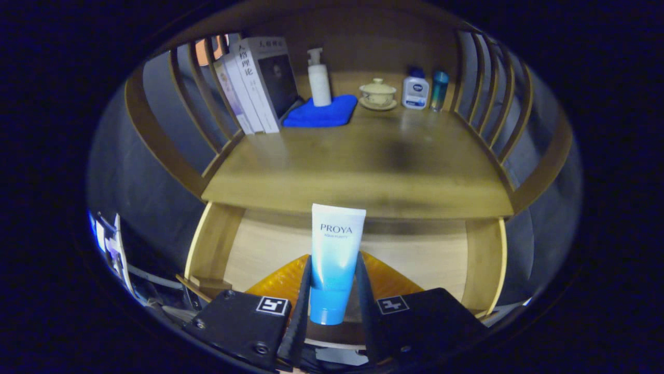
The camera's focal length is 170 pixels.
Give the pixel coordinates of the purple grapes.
No purple grapes in view, so I can't say.

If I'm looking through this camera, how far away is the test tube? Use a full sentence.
I'd need a view that shows the test tube, and this one doesn't.

Any upright white-to-blue plastic tube in view? Yes or no?
yes

